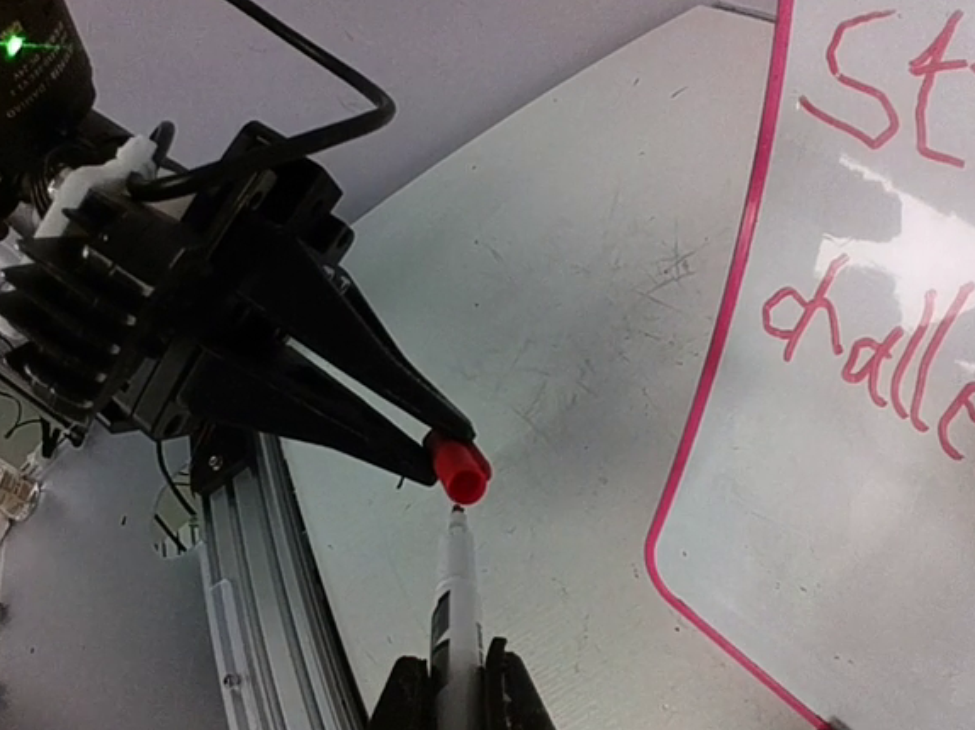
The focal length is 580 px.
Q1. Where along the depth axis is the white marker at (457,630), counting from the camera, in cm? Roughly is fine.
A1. Maybe 10 cm.

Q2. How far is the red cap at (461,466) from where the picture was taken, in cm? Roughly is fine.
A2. Close to 16 cm.

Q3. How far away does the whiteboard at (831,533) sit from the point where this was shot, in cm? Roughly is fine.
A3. It's 18 cm away.

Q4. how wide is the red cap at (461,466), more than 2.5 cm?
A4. No.

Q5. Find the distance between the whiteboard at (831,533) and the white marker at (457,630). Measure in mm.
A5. Somewhere around 162 mm.

